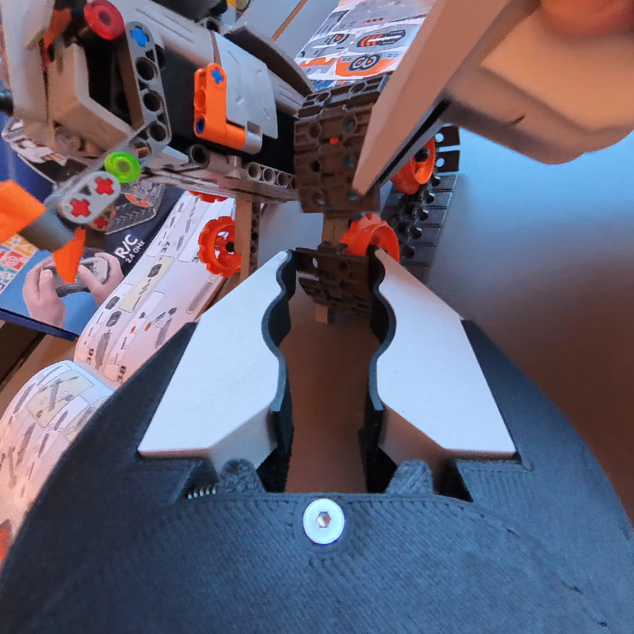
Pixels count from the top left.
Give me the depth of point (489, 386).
7.5 cm.

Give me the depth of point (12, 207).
7.8 cm.

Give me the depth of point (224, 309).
10.1 cm.

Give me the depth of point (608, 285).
12.6 cm.

